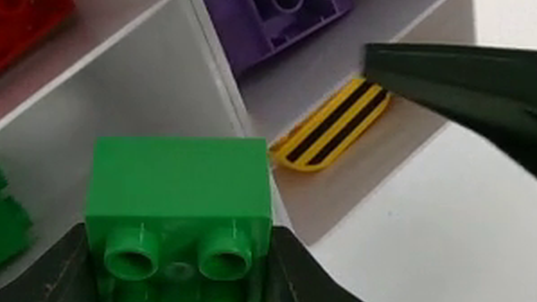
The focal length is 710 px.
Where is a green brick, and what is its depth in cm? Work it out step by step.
Position in the image: (178, 213)
Edges: (88, 233), (270, 233)
Span in pixels = 270 − 88 = 182 px
Real span ≈ 3.0 cm
Depth = focal length × real span / span in pixels = 710 × 3.0 / 182 = 11.7 cm
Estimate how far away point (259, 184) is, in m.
0.122
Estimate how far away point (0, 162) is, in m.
0.252
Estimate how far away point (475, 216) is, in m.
0.354
